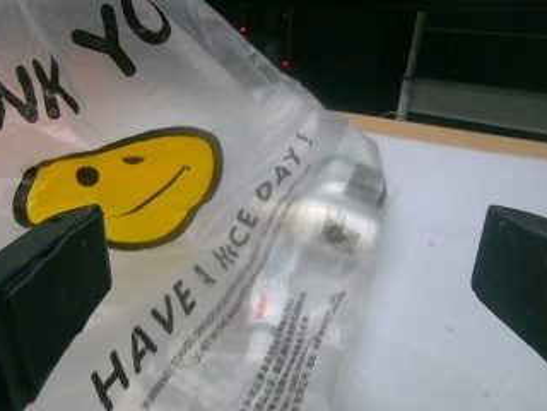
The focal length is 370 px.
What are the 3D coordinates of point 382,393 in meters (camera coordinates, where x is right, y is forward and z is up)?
(0.050, 0.172, -0.086)

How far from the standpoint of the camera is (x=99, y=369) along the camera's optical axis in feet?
0.608

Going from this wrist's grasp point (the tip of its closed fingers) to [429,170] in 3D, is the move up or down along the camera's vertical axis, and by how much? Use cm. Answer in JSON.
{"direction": "up", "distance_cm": 3.8}

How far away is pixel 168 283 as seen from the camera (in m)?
0.225

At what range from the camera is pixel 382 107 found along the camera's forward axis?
68.98 inches

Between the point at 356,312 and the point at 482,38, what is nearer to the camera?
the point at 356,312

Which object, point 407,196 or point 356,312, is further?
point 407,196

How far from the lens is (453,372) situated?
0.579 feet

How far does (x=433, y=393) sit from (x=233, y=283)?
0.387 feet

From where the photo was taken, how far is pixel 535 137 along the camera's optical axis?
146.4 centimetres

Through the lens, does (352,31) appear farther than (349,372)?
Yes

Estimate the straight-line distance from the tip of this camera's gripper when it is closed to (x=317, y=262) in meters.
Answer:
0.129

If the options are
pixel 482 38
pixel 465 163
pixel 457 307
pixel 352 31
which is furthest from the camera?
pixel 352 31

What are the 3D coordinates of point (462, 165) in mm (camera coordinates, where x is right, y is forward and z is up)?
(173, 347, 37)

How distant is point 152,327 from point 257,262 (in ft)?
0.243

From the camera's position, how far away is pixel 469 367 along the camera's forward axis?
17.9 cm

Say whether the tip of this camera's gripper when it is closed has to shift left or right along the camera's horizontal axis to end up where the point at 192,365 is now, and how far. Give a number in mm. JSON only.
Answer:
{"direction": "left", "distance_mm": 45}

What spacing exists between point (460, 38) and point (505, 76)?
8.51 inches

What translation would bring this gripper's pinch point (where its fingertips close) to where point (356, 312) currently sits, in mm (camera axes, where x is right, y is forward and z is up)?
(41, 93, -52)

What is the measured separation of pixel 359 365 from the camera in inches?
7.21

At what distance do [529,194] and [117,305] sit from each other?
0.322 metres

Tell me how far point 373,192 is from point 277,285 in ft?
0.368

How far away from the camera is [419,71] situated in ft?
5.022

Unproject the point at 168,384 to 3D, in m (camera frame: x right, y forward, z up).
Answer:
(-0.052, 0.180, -0.088)

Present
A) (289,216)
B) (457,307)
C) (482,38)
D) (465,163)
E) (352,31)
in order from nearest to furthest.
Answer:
(457,307), (289,216), (465,163), (482,38), (352,31)

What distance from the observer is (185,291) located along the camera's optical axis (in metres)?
0.219
